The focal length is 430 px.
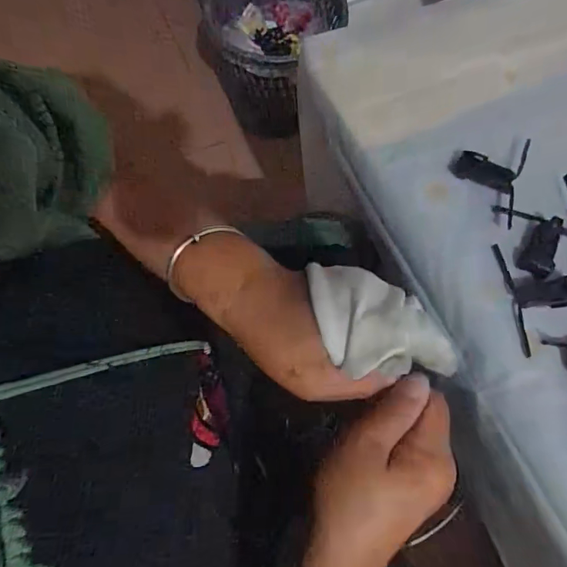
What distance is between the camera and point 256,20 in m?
0.886

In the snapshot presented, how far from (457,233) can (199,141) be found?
0.807 m

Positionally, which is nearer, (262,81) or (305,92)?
(305,92)

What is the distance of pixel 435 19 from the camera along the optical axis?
39.1 centimetres

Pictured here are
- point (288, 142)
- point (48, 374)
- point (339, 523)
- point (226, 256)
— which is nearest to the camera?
point (48, 374)

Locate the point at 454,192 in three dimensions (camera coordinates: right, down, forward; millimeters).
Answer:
(140, -75, 347)

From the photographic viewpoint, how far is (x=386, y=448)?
9.14 inches

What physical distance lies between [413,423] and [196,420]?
0.388 ft

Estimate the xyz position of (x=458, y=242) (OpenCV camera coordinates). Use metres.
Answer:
(0.137, -0.033, 0.335)

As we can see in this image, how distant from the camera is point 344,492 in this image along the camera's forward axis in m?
0.232

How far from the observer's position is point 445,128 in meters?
0.364

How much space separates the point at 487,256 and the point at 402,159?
4.15 inches

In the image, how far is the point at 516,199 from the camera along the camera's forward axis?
1.110 ft

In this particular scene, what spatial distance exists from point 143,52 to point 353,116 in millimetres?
672

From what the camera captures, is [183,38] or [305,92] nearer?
[305,92]

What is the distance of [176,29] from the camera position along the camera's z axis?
80.1 cm

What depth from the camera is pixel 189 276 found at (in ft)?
0.888

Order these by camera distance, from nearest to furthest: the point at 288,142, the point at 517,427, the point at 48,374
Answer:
the point at 48,374
the point at 517,427
the point at 288,142

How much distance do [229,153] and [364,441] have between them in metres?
0.885

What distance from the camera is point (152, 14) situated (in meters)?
0.778

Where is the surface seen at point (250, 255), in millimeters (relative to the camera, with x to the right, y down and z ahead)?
(-21, -19, 274)

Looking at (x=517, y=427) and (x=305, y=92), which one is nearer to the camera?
(x=517, y=427)

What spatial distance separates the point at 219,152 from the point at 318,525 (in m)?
0.913
